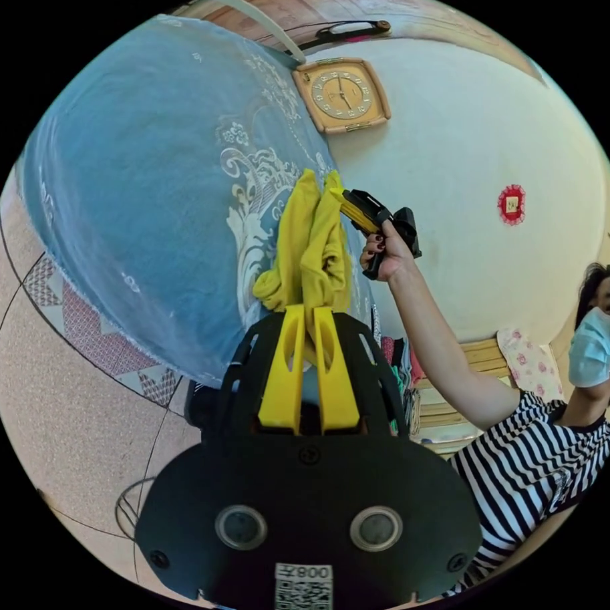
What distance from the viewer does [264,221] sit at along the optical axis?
21.9 centimetres

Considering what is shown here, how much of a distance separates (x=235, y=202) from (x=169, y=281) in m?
0.108

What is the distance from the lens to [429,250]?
1.015 metres

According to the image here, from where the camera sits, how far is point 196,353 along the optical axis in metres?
0.183

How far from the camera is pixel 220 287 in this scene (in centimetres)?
15.0

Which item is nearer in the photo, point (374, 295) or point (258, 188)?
point (258, 188)

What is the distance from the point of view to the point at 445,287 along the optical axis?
46.03 inches

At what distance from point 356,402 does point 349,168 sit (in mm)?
1056

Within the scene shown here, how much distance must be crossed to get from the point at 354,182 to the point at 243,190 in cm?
89.7

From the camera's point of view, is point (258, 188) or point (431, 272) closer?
point (258, 188)

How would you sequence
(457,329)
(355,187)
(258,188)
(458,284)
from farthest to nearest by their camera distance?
(457,329), (458,284), (355,187), (258,188)

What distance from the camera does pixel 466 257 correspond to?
95.2 centimetres

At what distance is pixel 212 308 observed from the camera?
0.485 ft

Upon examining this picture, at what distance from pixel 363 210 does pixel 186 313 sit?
29.6 cm

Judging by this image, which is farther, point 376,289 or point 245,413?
point 376,289

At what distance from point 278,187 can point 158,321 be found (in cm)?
24.7

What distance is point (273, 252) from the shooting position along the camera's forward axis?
231mm

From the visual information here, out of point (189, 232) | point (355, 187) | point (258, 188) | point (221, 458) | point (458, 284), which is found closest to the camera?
point (221, 458)

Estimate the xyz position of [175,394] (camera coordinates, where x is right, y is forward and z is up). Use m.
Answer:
(-0.449, 0.506, -0.302)

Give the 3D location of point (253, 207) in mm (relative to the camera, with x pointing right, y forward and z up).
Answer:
(-63, 206, 119)

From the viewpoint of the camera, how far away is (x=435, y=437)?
1.156 meters

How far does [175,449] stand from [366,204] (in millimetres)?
898

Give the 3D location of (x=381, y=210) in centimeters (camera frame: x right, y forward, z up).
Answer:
(12.9, 28.1, 16.1)
